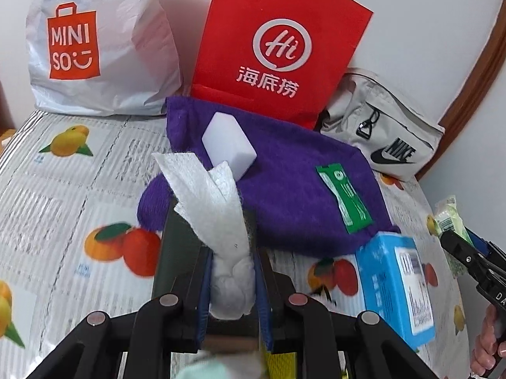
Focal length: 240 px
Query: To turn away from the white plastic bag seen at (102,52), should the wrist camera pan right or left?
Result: right
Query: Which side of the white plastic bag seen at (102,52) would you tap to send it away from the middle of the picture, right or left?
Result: right
